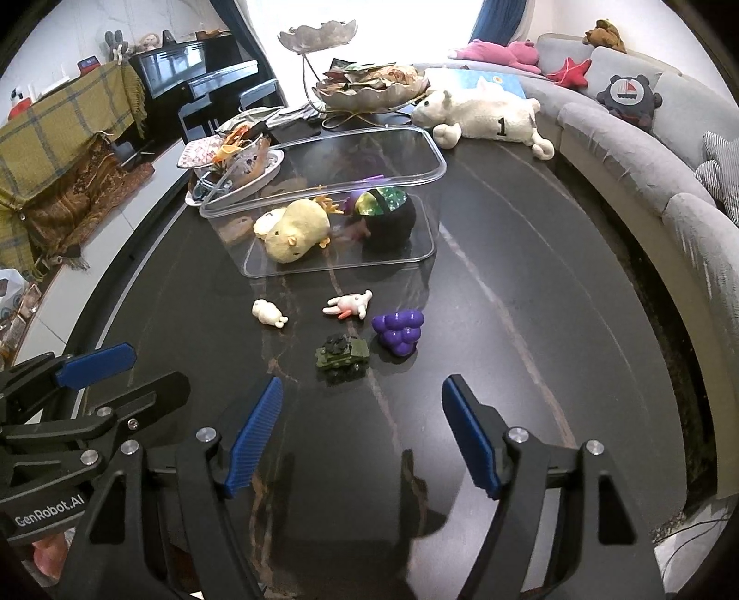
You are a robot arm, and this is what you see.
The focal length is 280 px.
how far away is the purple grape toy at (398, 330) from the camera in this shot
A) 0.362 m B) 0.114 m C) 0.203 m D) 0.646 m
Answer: C
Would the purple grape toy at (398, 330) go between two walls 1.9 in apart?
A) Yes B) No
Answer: A
